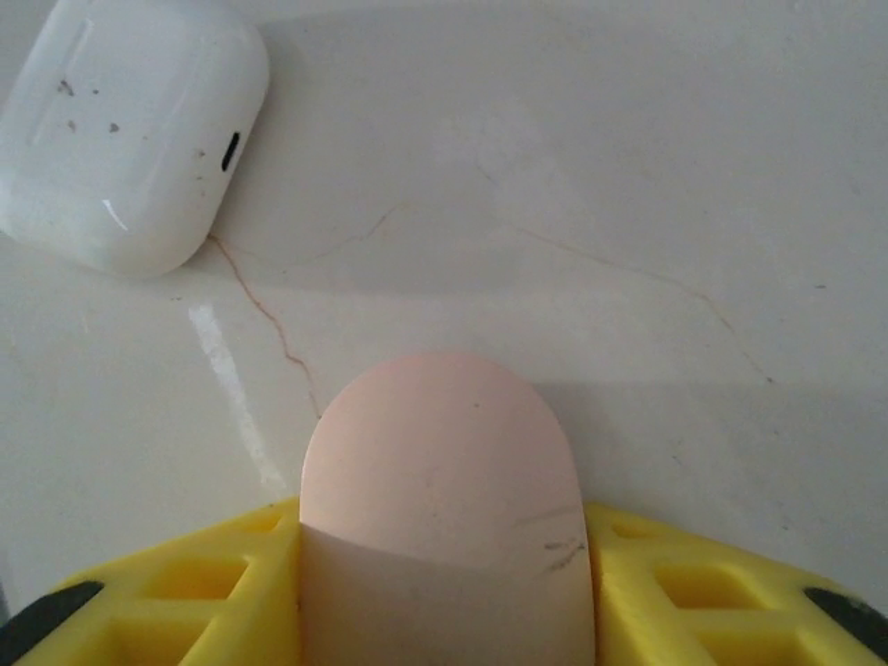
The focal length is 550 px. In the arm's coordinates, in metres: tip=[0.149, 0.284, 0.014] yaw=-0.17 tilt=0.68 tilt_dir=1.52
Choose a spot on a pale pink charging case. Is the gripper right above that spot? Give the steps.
Pale pink charging case: pixel (437, 500)
Where the gripper would land: (449, 527)
Gap right in the image ≈ 0.001 m
Gap up in the image ≈ 0.006 m
Image right, in the arm's axes = (cos(yaw), sin(yaw)) = (cos(-0.17), sin(-0.17)) = (0.986, -0.169)
Image up, in the arm's axes = (-sin(yaw), cos(yaw)) = (0.169, 0.986)
Move = gap right × image right + gap up × image up = 0.001 × (0.986, -0.169) + 0.006 × (0.169, 0.986) = (0.002, 0.006) m
Target = tip + move = (0.149, 0.284) + (0.002, 0.006) = (0.151, 0.290) m
Distance to move = √(0.002² + 0.006²) = 0.006 m
Lined up (within 0.02 m)? 0.006 < 0.02, so yes
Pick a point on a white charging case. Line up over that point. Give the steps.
White charging case: pixel (132, 132)
Where the gripper would land: (449, 527)
Gap right in the image ≈ -0.058 m
Gap up in the image ≈ 0.070 m
Image right, in the arm's axes = (cos(yaw), sin(yaw)) = (cos(-0.17), sin(-0.17)) = (0.986, -0.169)
Image up, in the arm's axes = (-sin(yaw), cos(yaw)) = (0.169, 0.986)
Move = gap right × image right + gap up × image up = -0.058 × (0.986, -0.169) + 0.070 × (0.169, 0.986) = (-0.045, 0.079) m
Target = tip + move = (0.149, 0.284) + (-0.045, 0.079) = (0.104, 0.363) m
Distance to move = √((-0.045)² + 0.079²) = 0.091 m
Lined up before the move (within 0.02 m)? 0.091 ≥ 0.02, so no
